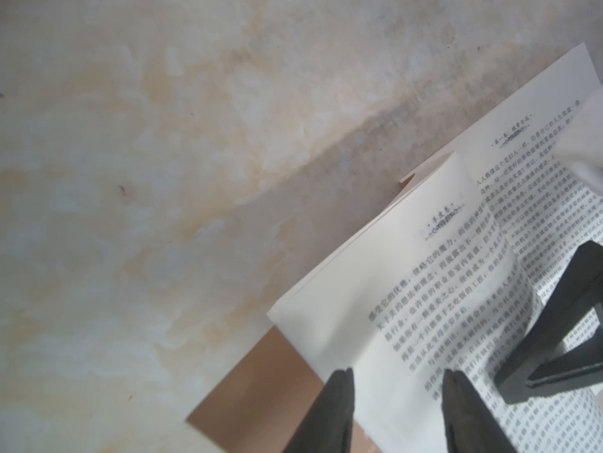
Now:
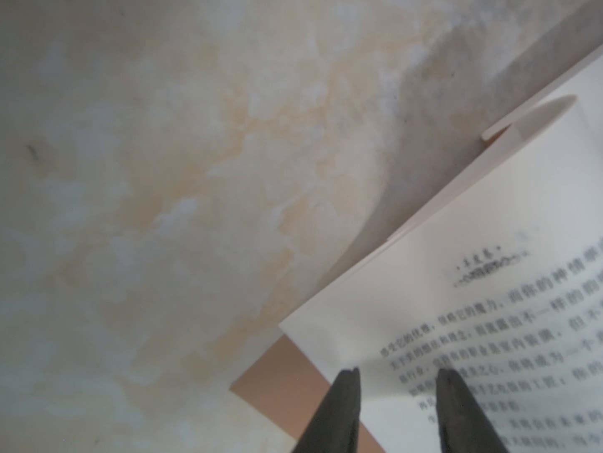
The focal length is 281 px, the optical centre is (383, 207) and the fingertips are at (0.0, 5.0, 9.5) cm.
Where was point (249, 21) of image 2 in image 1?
[265, 119]
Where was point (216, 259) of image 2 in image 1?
[234, 257]
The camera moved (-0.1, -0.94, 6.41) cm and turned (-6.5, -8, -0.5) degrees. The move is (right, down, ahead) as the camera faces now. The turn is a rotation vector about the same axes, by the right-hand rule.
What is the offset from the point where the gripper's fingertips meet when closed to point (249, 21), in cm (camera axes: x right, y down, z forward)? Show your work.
Match in image 1: (265, 119)
Lens distortion: small
With the camera's turn undone = (265, 119) rotated by (6.5, 8, 0.5) degrees = (306, 87)
Shift in y = 87 - 21 = 66 px
Pixels from centre = 87 - 207 = -120 px
Depth = (focal length * move down - pixels from centre * move ahead) / shift = (281 * (-0.94) - (-120) * 6.41) / 66 = (-264.14 - (-769.2)) / 66 = 505.06 / 66 = 7.7 cm
Right of the camera ~ -3.7 cm
Down from the camera ~ -4.8 cm
From the fingertips = (right, down, depth) - fingertips = (-3.7, -4.8, 7.7) - (0.0, 5.0, 9.5) = (-3.7, -9.8, -1.8) cm
Between the fingers? no
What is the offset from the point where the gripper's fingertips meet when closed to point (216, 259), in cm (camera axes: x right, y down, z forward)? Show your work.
Match in image 1: (234, 257)
Lens distortion: small
With the camera's turn undone = (234, 257) rotated by (6.5, 8, 0.5) degrees = (282, 222)
Shift in x = 282 - 216 = 66 px
Pixels from centre = 282 - 383 = -101 px
Depth = (focal length * move right - pixels from centre * move ahead) / shift = (281 * (-0.1) - (-101) * 6.41) / 66 = (-28.1 - (-647.41)) / 66 = 619.31 / 66 = 9.4 cm
Right of the camera = (x - centre x) * depth / focal length = (216 - 383) * 9.4 / 281 = -5.6 cm
Down from the camera = (y - centre y) * depth / focal length = (259 - 207) * 9.4 / 281 = 1.7 cm
From the fingertips = (right, down, depth) - fingertips = (-5.6, 1.7, 9.4) - (0.0, 5.0, 9.5) = (-5.6, -3.3, -0.1) cm
Between the fingers? no
